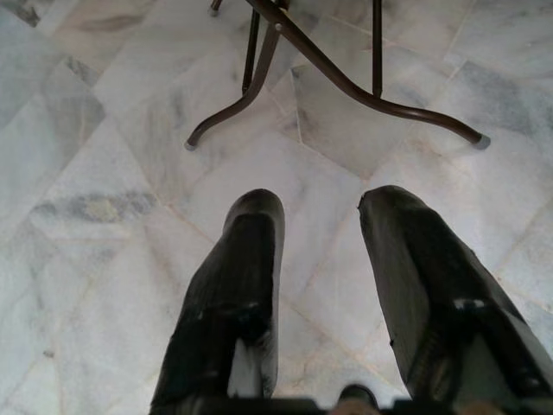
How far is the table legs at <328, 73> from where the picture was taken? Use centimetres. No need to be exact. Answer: 56 centimetres
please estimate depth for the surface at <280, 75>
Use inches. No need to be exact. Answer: 34 inches
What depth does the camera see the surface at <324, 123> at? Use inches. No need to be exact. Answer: 32 inches
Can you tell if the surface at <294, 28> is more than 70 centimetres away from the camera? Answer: no
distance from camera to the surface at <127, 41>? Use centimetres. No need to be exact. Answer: 106 centimetres
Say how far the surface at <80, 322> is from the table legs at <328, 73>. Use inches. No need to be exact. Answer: 31 inches
